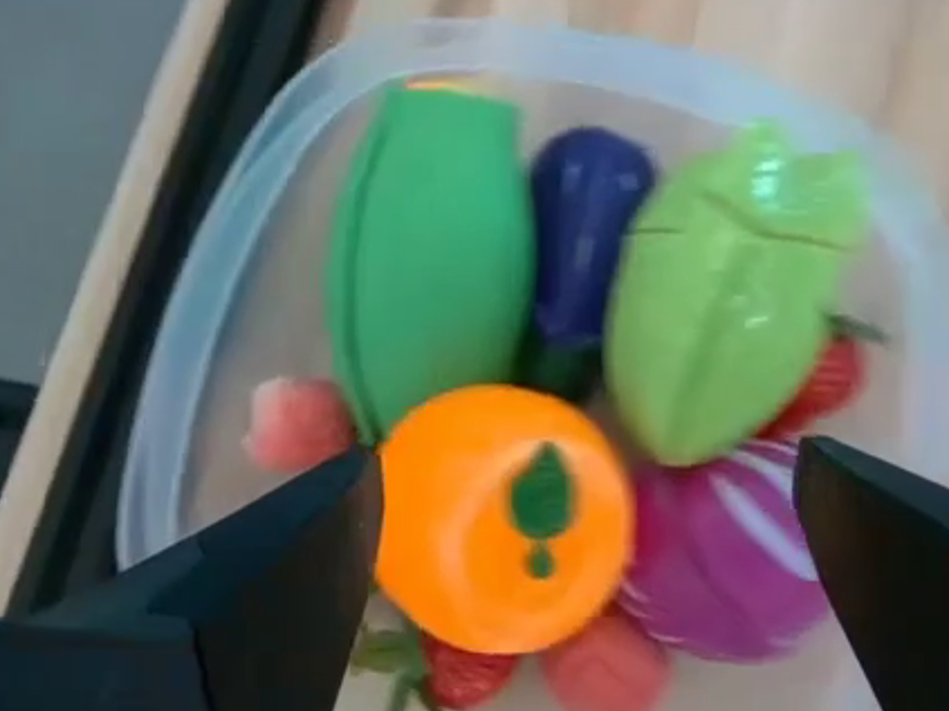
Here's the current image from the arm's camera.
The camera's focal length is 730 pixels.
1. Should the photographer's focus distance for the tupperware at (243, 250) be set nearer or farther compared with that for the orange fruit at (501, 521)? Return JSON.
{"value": "farther"}
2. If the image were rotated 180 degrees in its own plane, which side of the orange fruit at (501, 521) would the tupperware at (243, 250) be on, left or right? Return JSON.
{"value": "right"}
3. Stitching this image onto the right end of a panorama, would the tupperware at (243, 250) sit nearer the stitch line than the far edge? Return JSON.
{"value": "yes"}
